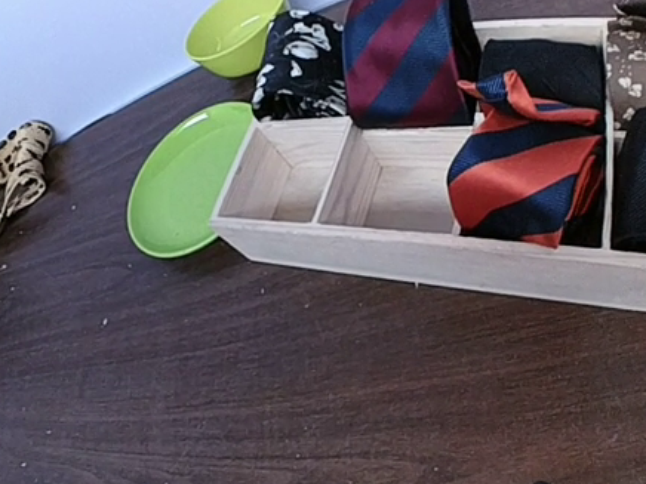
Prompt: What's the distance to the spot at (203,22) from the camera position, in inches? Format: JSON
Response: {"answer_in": 18.4}

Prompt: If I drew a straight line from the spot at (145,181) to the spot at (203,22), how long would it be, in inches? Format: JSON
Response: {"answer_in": 6.9}

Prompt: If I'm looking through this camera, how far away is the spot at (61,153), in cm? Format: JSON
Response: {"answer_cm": 59.1}

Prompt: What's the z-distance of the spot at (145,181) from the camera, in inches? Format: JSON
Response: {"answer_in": 17.1}

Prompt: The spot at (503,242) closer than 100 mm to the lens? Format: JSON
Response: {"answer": false}

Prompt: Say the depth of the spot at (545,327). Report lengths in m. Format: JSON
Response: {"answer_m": 0.244}

